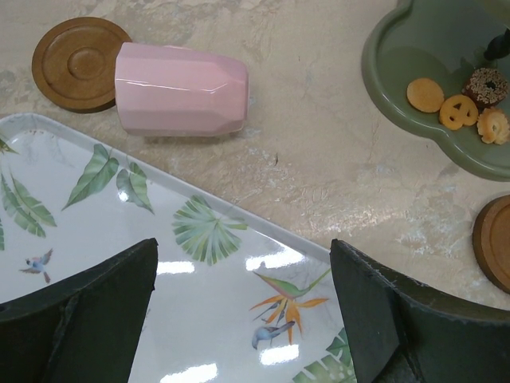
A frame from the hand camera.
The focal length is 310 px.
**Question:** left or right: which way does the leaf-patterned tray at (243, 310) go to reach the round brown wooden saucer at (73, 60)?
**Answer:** left

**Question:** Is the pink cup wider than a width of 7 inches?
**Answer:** no

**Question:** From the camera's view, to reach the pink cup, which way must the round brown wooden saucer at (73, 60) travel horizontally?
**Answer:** right

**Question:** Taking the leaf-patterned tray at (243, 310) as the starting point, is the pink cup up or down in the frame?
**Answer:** up

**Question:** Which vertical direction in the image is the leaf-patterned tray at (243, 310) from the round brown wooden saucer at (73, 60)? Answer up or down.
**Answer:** down

